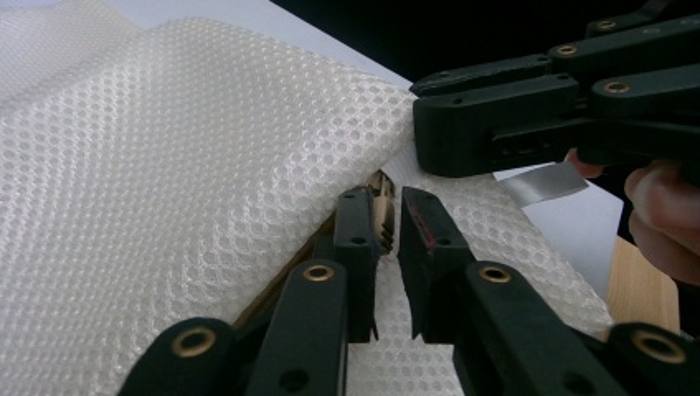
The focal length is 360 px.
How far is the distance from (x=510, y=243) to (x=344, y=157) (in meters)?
0.064

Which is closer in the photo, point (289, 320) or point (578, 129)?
point (289, 320)

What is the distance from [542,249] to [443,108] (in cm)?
5.9

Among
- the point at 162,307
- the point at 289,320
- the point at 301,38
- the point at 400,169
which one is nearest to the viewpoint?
the point at 289,320

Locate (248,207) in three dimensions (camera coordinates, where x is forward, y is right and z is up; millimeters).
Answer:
(114, -32, -3)

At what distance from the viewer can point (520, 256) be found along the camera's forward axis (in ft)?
0.394

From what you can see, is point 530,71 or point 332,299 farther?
point 530,71

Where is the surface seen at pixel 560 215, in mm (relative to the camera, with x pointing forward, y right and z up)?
(256, 151, -12)

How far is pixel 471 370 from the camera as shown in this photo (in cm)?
6.6

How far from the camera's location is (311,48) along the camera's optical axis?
331 mm

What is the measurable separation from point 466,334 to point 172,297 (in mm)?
77

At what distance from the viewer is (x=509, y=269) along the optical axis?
6.9 centimetres

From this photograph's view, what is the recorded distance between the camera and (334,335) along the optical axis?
0.055 metres

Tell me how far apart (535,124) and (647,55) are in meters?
0.047

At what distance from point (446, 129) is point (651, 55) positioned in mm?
71

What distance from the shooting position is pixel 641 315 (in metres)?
0.231

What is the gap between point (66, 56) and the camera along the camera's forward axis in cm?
22.8

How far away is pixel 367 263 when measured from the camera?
0.075 m

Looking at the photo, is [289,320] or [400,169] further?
[400,169]

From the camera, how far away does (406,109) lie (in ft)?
0.413

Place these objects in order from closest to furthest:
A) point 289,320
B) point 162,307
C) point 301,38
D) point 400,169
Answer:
point 289,320, point 162,307, point 400,169, point 301,38

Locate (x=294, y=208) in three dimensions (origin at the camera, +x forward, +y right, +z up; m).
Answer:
(0.113, -0.017, -0.003)
